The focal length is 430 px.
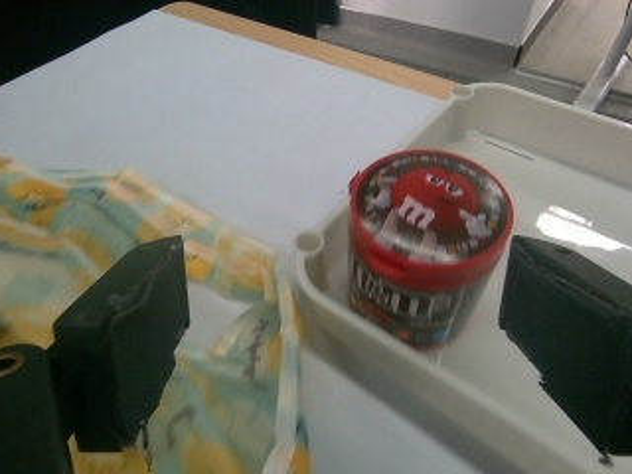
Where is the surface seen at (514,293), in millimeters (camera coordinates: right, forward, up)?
(41, 88, -12)

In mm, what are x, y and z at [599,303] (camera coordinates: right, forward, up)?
(46, 70, -11)

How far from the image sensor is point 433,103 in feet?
1.140

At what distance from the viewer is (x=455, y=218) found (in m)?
0.165

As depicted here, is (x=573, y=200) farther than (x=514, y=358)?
Yes

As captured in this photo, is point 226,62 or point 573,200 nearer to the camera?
point 573,200

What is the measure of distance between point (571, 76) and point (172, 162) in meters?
1.592

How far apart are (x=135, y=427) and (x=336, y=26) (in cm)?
199.2

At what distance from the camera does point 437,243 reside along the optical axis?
0.159 meters

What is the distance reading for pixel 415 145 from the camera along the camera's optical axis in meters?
0.269

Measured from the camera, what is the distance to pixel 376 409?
0.653ft

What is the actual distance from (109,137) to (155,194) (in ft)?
0.419

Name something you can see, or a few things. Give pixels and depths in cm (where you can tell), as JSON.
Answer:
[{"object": "bag", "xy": [38, 257]}, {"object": "tray", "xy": [581, 127], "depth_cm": 27.3}, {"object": "tub", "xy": [427, 245], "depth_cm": 15.8}]

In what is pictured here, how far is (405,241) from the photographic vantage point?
0.160m

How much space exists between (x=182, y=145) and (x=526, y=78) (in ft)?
4.895

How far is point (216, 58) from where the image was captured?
0.415 meters

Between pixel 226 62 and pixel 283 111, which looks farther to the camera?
pixel 226 62

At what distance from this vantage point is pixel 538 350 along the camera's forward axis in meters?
0.083
